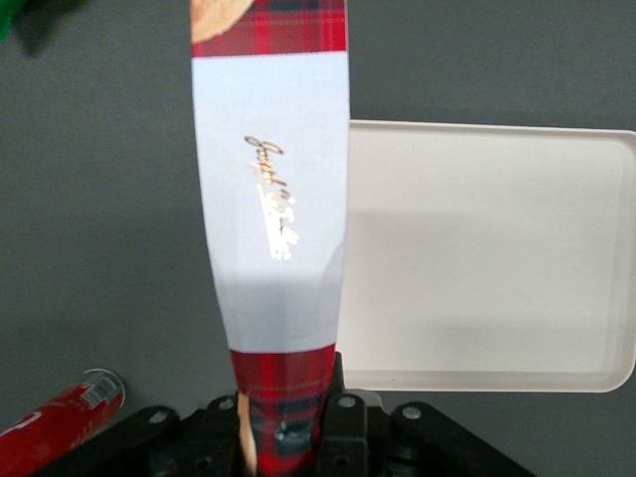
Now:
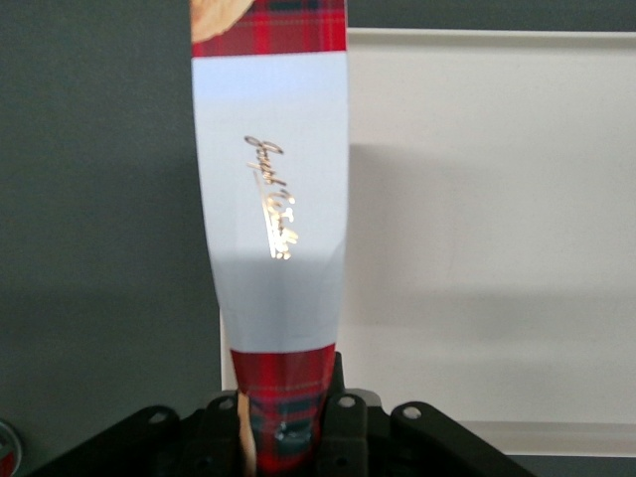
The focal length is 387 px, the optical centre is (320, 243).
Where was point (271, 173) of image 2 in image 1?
moved
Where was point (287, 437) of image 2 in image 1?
moved
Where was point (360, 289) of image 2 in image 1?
[355, 282]
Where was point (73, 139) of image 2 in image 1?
[170, 184]
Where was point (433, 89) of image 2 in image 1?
[401, 156]
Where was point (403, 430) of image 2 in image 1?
on the gripper
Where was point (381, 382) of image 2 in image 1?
[369, 344]
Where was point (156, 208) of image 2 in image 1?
hidden
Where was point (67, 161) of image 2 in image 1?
[166, 198]
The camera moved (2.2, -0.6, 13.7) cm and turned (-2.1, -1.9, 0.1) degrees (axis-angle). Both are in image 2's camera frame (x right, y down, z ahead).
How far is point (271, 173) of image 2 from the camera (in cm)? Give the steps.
Match in image 1: it moved, so can't triangulate
Depth ≈ 9.6 cm
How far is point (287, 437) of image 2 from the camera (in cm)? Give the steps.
Match in image 1: it moved, so can't triangulate
Depth ≈ 9.8 cm
